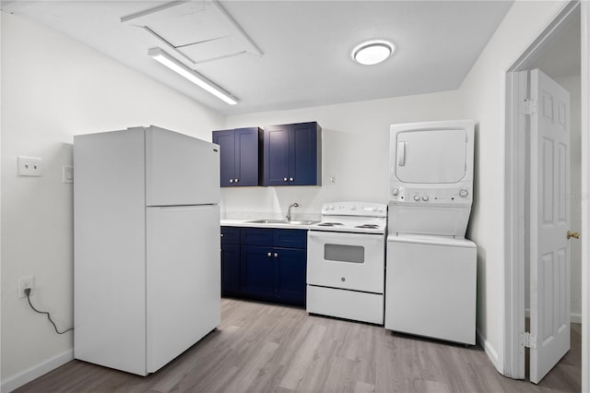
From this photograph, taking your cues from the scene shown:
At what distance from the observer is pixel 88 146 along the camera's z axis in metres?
1.96

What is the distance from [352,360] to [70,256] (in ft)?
7.52

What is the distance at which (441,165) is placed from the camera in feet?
8.16

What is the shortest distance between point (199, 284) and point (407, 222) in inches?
79.7

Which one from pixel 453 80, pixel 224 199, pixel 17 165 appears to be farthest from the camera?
pixel 224 199

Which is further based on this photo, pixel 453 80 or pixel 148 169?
pixel 453 80

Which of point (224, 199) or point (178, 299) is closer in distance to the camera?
point (178, 299)

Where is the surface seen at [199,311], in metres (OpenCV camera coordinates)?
(-0.80, 0.96, 2.24)

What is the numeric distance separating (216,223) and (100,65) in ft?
5.47

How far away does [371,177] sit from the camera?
11.2 feet

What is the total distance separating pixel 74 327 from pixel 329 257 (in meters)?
2.21

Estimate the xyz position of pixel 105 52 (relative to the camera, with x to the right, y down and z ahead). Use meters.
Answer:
(-1.62, -1.23, 2.29)

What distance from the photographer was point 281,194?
3.81 meters

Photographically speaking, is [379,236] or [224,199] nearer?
[379,236]

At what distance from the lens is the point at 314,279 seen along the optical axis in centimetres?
282

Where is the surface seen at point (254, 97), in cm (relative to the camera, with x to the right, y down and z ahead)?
(-50, -123, 333)

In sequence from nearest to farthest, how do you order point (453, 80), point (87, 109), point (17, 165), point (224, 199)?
1. point (17, 165)
2. point (87, 109)
3. point (453, 80)
4. point (224, 199)

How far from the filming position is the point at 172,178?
1978 mm

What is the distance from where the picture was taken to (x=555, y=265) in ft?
6.17

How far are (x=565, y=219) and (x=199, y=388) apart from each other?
9.24 feet

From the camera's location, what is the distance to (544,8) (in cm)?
137

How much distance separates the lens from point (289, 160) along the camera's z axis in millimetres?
3422

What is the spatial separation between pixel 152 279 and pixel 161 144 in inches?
36.8
